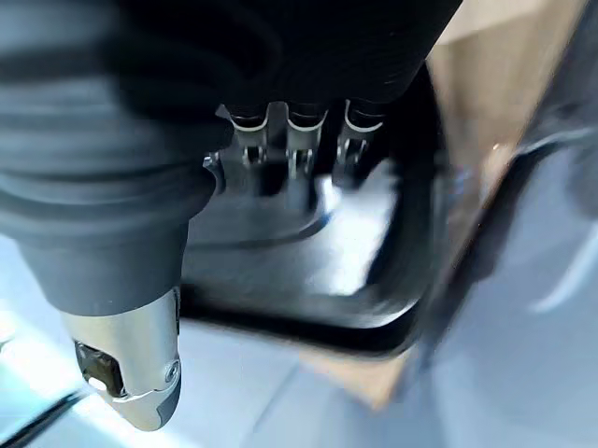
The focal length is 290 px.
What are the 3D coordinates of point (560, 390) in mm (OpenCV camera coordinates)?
(161, 89, 170)

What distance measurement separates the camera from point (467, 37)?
0.402 feet

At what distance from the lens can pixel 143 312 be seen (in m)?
0.08

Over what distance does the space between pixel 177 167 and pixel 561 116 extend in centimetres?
16.0

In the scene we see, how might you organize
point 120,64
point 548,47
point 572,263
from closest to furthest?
point 120,64 < point 548,47 < point 572,263

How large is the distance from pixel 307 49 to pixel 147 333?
81 millimetres

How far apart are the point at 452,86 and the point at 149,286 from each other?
151mm

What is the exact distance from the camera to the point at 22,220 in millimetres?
52

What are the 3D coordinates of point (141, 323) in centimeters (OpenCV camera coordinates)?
(-3.8, 2.2, 7.8)

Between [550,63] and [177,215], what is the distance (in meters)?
0.15

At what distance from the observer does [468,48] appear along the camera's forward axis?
0.12m

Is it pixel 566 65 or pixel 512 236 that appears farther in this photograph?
pixel 512 236

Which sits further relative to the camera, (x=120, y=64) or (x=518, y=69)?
(x=518, y=69)

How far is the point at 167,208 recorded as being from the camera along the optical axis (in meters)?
0.06

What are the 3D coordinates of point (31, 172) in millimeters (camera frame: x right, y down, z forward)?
(-42, -11, 49)

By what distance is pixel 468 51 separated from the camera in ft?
0.41

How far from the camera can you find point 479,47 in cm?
12.2

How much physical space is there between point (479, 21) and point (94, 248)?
0.16m

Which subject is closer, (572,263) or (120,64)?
(120,64)

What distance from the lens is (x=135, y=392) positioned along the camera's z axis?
94 mm

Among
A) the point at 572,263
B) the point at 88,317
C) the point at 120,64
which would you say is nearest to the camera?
the point at 120,64

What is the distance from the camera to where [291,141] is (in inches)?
5.68

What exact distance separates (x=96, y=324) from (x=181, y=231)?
0.03 m
